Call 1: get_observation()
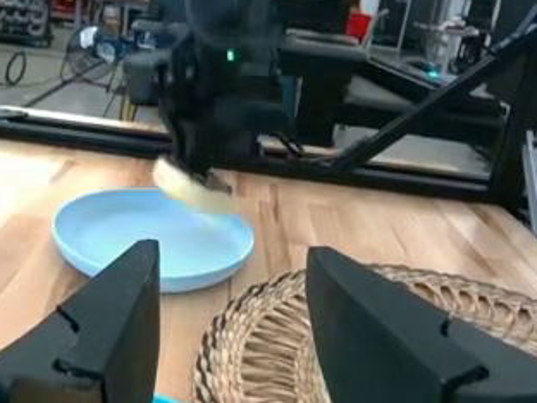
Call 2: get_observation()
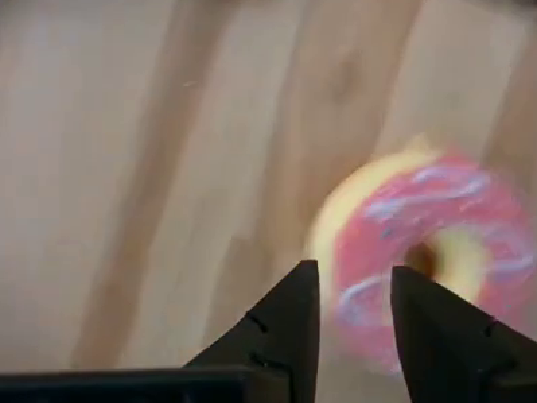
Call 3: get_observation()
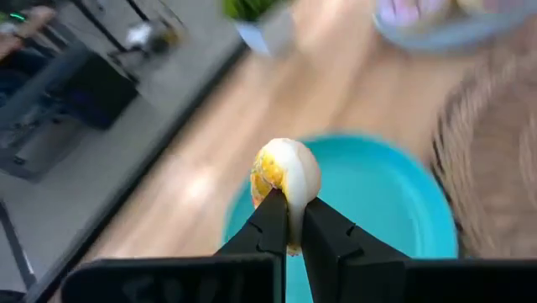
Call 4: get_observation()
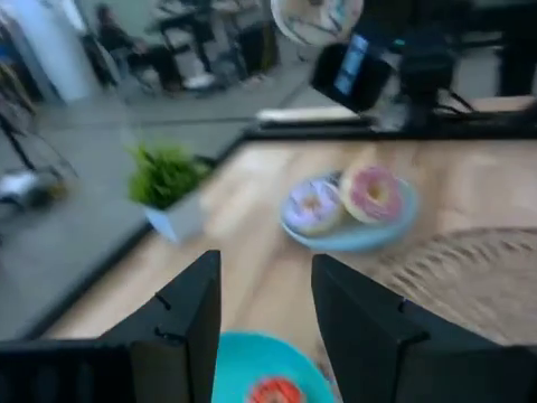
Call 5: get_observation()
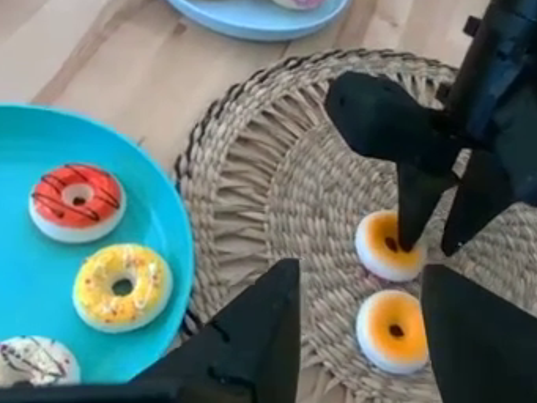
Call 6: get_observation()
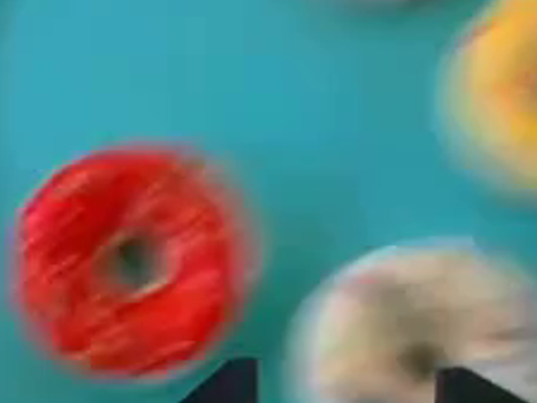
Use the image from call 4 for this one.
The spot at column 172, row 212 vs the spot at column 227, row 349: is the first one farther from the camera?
Yes.

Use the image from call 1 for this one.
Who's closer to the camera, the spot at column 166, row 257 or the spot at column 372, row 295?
The spot at column 372, row 295.

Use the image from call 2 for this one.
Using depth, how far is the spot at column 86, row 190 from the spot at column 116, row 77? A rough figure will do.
0.04 meters.

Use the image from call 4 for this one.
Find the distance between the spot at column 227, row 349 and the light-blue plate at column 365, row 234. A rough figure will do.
0.23 meters.

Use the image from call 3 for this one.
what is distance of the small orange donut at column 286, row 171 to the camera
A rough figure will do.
0.09 meters.

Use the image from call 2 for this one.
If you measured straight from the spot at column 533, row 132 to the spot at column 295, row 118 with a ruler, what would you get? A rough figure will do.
0.10 meters.

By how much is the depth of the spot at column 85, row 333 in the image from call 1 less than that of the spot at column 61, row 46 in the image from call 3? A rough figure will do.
2.45 meters.

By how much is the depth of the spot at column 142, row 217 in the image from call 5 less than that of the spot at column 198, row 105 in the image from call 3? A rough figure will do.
0.16 meters.

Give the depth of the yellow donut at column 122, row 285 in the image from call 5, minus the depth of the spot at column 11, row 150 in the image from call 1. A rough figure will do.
-0.41 meters.

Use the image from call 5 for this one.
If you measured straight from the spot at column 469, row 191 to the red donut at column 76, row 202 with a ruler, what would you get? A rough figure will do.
0.24 meters.

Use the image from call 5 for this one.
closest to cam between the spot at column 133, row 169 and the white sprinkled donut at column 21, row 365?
The white sprinkled donut at column 21, row 365.

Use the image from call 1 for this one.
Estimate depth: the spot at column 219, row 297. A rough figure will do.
0.47 meters.

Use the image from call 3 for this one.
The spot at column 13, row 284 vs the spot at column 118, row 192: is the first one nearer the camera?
No.

